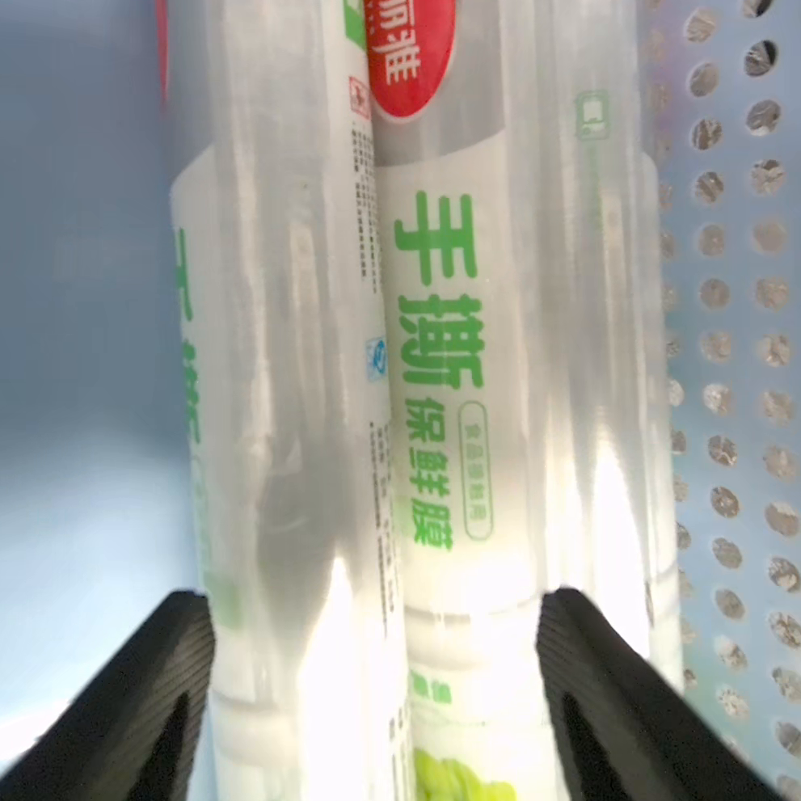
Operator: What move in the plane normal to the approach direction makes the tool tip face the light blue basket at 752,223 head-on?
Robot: 9.7 cm right, 4.5 cm up
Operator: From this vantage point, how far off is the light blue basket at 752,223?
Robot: 14.1 cm
